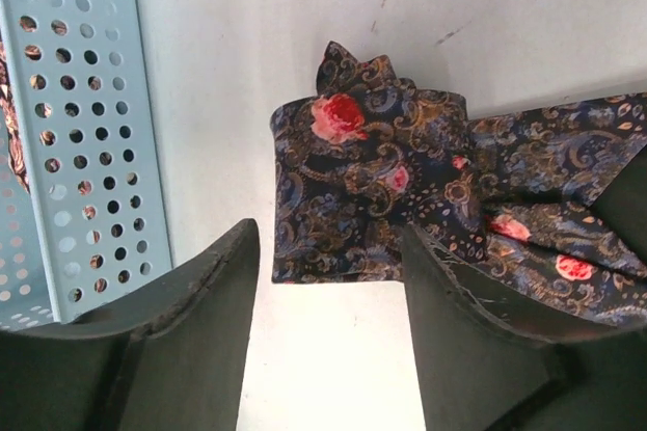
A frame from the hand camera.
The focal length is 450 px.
Q1. Gripper needs to go left or right to reach the fabric at (496, 181)? Answer in JSON.
A1. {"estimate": "right"}

Q2. How far ahead, along the approach direction, is the light-blue plastic basket at (23, 270) from the gripper fingers, in millimetres? Answer in JSON.
A2. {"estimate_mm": 113}

Q3. Test item: indicate whether the light-blue plastic basket at (23, 270) is located left or right of the gripper. Answer in JSON.
A3. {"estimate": "left"}

Q4. How far should I advance the hand so its fingertips are level with the fabric at (496, 181), in millimetres? Answer in JSON.
A4. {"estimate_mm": 32}

